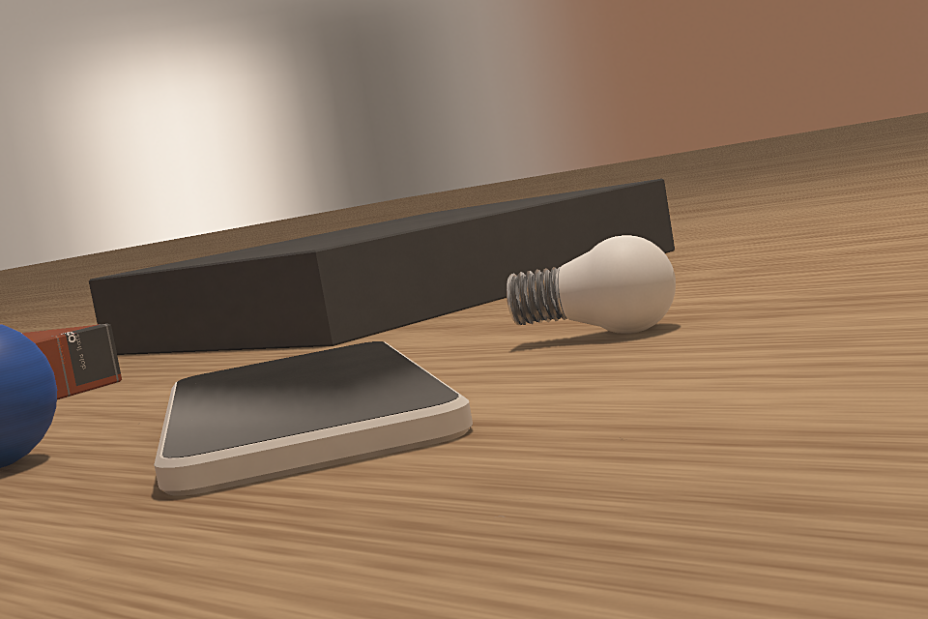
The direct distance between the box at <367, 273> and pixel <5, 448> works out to 0.198 m.
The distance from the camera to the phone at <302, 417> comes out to 0.284 m.
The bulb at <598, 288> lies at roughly 0.371 m from the camera.
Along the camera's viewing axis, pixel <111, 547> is 0.229 m out.
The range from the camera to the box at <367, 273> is 0.497 m.
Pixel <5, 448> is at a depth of 0.323 m.
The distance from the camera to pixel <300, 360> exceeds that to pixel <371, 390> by 0.083 m.
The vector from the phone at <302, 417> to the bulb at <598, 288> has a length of 0.119 m.
